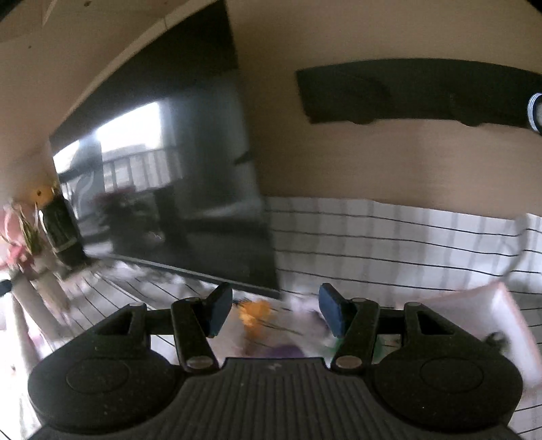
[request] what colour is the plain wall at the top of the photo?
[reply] tan or beige
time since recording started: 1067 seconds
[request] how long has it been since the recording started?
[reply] it's been 1067 seconds since the recording started.
[request] I want to know how far the surface at [355, 290] is from the camera. Answer in a sentence.
[reply] The camera is 14.9 in from the surface at [355, 290].
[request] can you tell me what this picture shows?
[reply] a black gripper faces a white surface with grid lines, with some colourful items, a white bin on the right and a big glossy black panel on the left.
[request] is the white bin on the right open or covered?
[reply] open at the top
